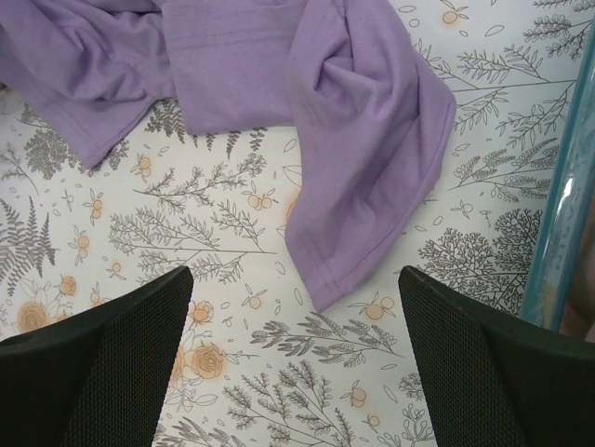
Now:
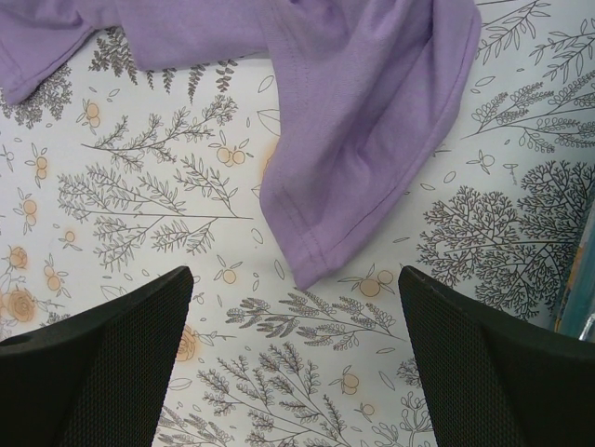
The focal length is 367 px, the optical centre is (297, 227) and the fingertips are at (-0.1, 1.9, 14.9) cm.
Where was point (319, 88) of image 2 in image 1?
[334, 151]
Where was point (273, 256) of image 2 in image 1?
[293, 285]
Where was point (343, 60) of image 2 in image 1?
[353, 131]
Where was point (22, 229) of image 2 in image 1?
[74, 261]
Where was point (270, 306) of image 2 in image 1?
[289, 328]
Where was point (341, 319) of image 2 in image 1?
[350, 339]
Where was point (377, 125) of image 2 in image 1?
[379, 179]
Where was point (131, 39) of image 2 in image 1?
[184, 110]
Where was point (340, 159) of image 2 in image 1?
[351, 205]
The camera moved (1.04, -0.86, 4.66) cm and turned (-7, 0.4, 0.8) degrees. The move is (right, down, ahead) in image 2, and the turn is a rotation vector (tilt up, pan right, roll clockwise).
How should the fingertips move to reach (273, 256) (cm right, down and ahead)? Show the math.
Match in image 1: (293, 285)
Lens distortion: small
Corrected for the turn = (293, 285) rotated by (7, -0.4, -0.8) degrees = (291, 240)
Parallax in x = 291 − 273 = 18 px
Pixels from centre = 291 − 297 = -6 px
Depth = (focal length × move right − pixels from centre × move ahead) / parallax = (367 × 1.04 − (-6) × 4.66) / 18 = (381.68 − (-27.96)) / 18 = 409.64 / 18 = 22.8 cm
Right of the camera = (x − centre x) × depth / focal length = (273 − 297) × 22.8 / 367 = -1.5 cm
Down from the camera = (y − centre y) × depth / focal length = (256 − 227) × 22.8 / 367 = 1.8 cm
From the fingertips = (right, down, depth) − fingertips = (-1.5, 1.8, 22.8) − (-0.1, 1.9, 14.9) = (-1.4, -0.1, 7.9) cm
Between the fingers? no
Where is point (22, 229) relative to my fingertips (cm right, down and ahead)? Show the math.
Match in image 1: (74, 261)
Lens distortion: small
Corrected for the turn = (74, 261) rotated by (7, -0.4, -0.8) degrees = (72, 219)
Parallax in x = 72 − 22 = 50 px
Pixels from centre = 72 − 297 = -225 px
Depth = (focal length × move right − pixels from centre × move ahead) / parallax = (367 × 1.04 − (-225) × 4.66) / 50 = (381.68 − (-1048.5)) / 50 = 1430.18 / 50 = 28.6 cm
Right of the camera ≈ -21.8 cm
Down from the camera ≈ 0.2 cm
From the fingertips = (right, down, depth) − fingertips = (-21.8, 0.2, 28.6) − (-0.1, 1.9, 14.9) = (-21.7, -1.7, 13.7) cm
Between the fingers? no
